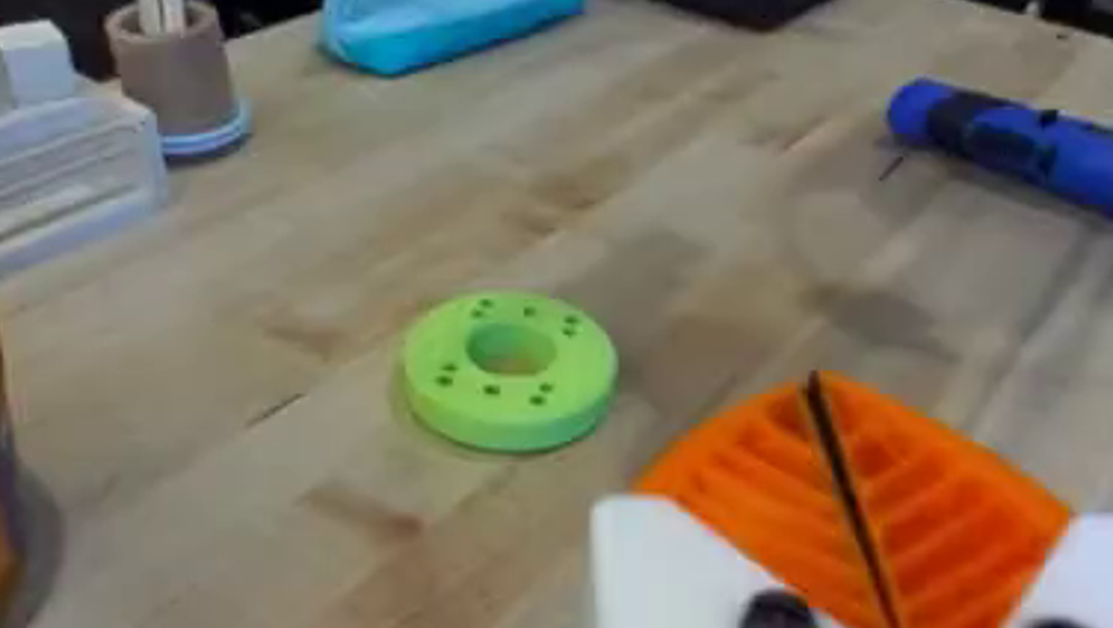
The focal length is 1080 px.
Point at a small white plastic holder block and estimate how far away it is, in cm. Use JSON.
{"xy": [31, 42], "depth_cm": 51.1}
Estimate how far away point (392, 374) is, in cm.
45.8
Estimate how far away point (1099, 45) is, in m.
0.835
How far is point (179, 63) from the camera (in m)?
0.565
